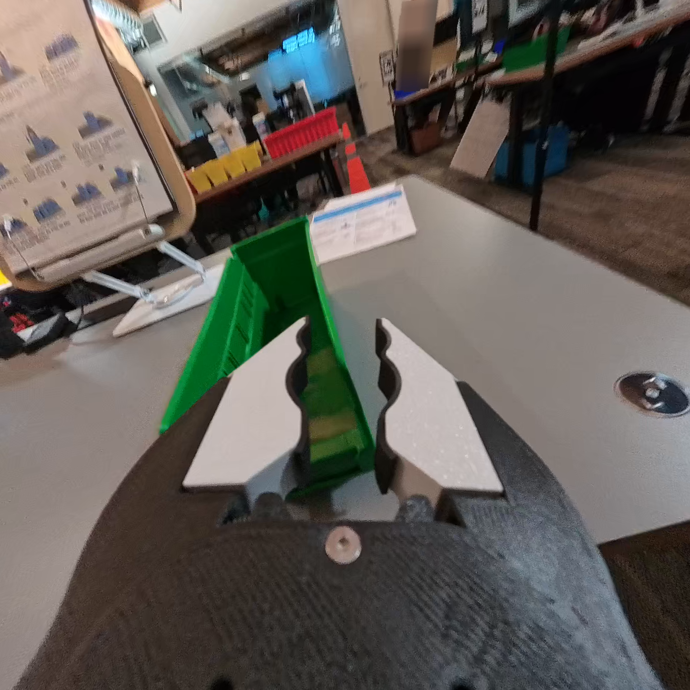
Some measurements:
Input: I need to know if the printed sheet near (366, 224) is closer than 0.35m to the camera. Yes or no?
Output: No.
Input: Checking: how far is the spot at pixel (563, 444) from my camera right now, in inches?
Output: 7.0
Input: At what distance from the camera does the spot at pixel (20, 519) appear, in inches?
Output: 11.0
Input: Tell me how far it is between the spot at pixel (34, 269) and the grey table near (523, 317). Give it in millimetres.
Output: 686
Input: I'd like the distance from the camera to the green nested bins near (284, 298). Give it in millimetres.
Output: 404
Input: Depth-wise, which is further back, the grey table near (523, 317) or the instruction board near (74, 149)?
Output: instruction board
